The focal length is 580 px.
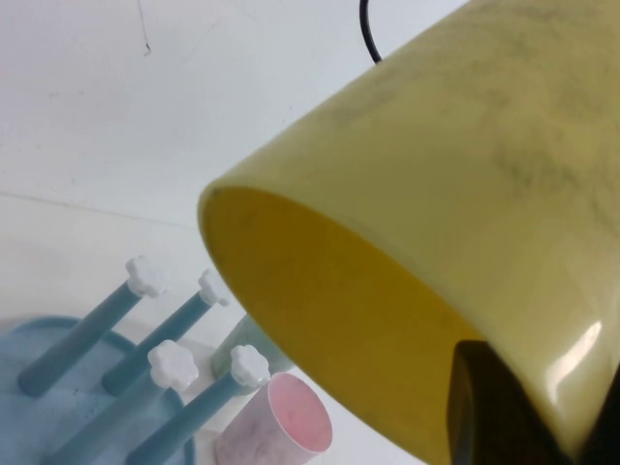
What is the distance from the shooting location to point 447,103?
0.09 meters

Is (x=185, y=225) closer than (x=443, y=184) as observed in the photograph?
No

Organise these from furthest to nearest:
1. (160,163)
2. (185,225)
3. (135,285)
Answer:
(185,225) → (160,163) → (135,285)

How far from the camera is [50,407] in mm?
450

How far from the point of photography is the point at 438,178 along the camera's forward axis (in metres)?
0.09

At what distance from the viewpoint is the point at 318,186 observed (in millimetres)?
90

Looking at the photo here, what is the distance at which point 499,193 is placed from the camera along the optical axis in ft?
0.28

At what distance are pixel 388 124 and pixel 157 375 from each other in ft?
0.95

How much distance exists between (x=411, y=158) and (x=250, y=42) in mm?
541

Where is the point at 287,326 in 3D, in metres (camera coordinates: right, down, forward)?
(-0.005, 0.024, 0.163)

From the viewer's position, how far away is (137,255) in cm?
67.6

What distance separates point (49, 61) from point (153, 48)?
91 millimetres

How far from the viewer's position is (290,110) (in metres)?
0.70

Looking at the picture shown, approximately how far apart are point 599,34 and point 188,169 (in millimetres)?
620

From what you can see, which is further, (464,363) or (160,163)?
(160,163)

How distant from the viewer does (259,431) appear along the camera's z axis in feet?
1.63

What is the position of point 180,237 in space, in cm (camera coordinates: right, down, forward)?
(-16.6, -0.3, 77.1)

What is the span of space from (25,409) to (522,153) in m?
0.44

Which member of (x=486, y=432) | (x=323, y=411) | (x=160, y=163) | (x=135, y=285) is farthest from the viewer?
(x=160, y=163)

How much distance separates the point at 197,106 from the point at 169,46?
3.36 inches

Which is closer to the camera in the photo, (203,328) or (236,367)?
(236,367)

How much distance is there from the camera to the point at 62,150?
58.0 cm

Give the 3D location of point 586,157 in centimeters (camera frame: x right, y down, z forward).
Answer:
(4.3, -1.3, 9.1)
